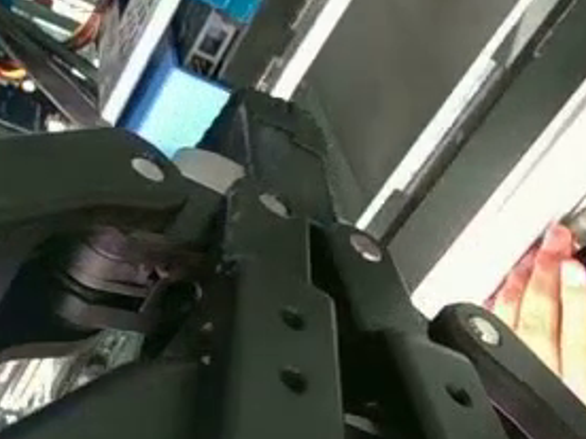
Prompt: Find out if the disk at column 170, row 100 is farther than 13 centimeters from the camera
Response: Yes.

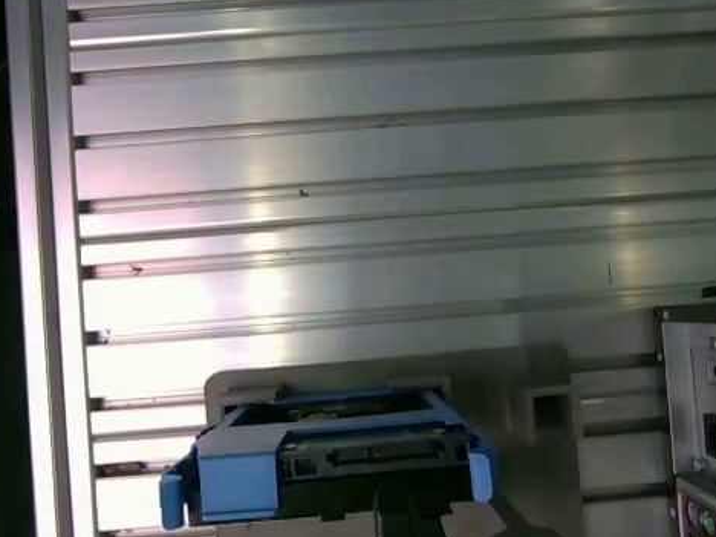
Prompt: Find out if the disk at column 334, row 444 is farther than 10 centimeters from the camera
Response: Yes.

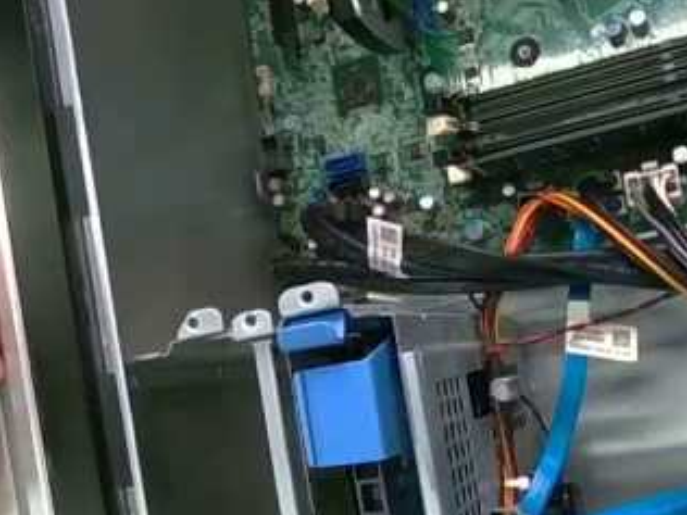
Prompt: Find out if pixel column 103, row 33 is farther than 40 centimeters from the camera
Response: No.

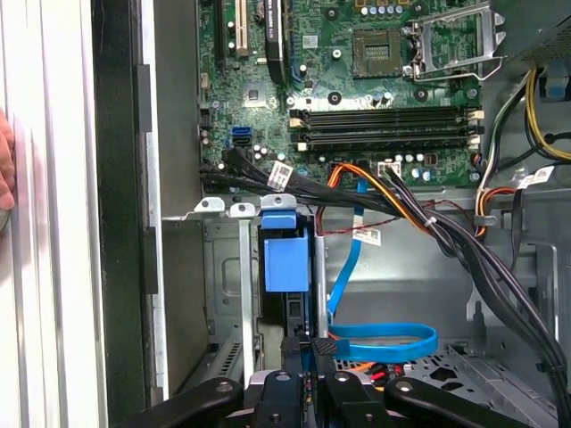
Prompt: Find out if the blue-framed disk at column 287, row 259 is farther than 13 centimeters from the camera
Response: Yes.

